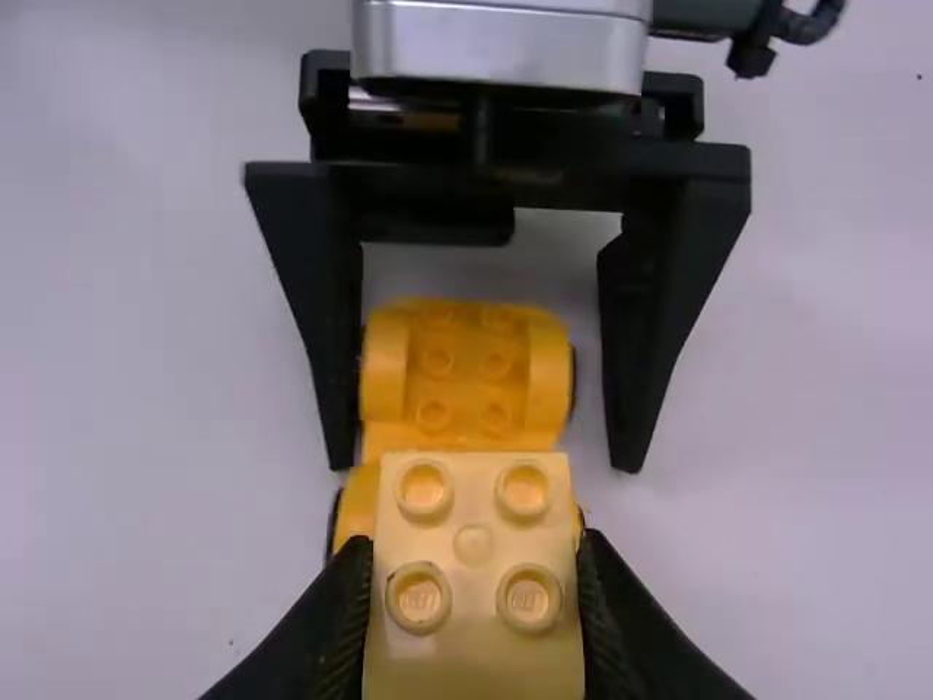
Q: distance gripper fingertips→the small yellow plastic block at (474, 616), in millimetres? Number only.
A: 12
